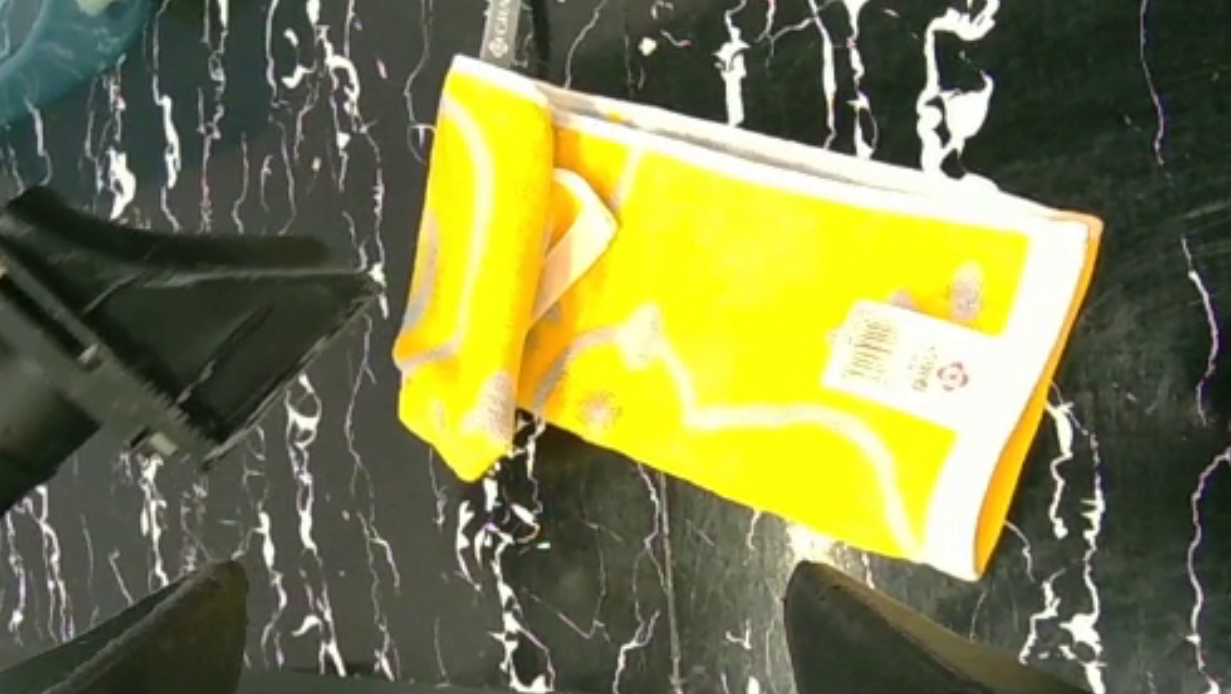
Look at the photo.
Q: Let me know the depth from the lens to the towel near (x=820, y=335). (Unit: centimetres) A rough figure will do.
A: The towel near (x=820, y=335) sits about 33 cm away.
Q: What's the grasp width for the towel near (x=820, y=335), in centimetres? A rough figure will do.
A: roughly 12 cm
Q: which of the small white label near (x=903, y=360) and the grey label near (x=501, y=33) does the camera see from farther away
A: It would be the grey label.
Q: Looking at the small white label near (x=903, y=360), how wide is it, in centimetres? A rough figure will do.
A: The small white label near (x=903, y=360): about 3 cm.
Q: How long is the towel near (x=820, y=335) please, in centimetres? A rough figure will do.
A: 23 cm end to end.
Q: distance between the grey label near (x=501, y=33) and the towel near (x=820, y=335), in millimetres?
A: It's about 198 mm.
